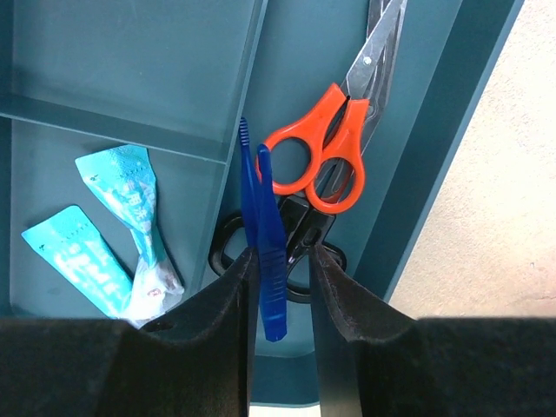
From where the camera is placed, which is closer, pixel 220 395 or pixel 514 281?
pixel 220 395

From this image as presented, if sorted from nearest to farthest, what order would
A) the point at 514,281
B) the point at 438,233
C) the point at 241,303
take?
the point at 241,303, the point at 438,233, the point at 514,281

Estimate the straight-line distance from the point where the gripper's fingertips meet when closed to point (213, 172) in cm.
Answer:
4.2

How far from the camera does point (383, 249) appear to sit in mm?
160

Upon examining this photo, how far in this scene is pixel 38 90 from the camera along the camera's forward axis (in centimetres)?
12.9

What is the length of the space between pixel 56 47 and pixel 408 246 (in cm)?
14.3

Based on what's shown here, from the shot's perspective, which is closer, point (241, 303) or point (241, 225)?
point (241, 303)

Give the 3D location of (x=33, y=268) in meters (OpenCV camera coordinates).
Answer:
(-0.099, 0.024, 0.154)

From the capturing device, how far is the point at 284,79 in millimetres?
140

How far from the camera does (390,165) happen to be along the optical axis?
16.1cm

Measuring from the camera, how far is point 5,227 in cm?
14.2

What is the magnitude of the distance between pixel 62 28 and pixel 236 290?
0.335 feet

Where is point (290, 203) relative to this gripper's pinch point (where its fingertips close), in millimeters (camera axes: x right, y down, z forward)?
(3, -20, 5)

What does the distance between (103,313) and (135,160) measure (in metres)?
0.073

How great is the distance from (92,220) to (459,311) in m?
0.189

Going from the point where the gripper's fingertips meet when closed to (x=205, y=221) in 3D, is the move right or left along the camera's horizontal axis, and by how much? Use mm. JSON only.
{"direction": "left", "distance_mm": 32}

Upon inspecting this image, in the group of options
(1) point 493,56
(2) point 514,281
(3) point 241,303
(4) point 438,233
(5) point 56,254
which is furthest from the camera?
(2) point 514,281

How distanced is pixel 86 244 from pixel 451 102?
0.487ft

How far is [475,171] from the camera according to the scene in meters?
0.170

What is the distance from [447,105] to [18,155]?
0.156 metres

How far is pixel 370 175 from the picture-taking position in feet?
0.529

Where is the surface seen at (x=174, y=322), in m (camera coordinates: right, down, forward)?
(-0.021, 0.023, 0.076)

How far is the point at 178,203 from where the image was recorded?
0.499 feet

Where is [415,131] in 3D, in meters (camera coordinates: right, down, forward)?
(0.056, -0.031, 0.152)

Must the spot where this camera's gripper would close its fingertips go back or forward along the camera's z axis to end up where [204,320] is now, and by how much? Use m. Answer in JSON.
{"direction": "back", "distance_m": 0.071}

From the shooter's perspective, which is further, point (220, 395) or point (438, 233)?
point (438, 233)

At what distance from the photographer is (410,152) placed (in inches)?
6.04
